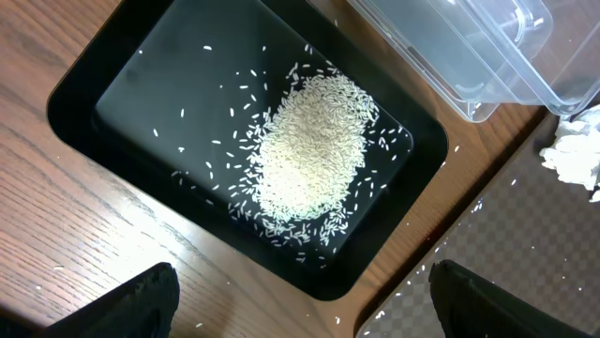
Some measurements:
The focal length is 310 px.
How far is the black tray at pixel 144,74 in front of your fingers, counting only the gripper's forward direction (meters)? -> About 0.184 m.
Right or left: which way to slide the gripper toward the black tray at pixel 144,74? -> Left.
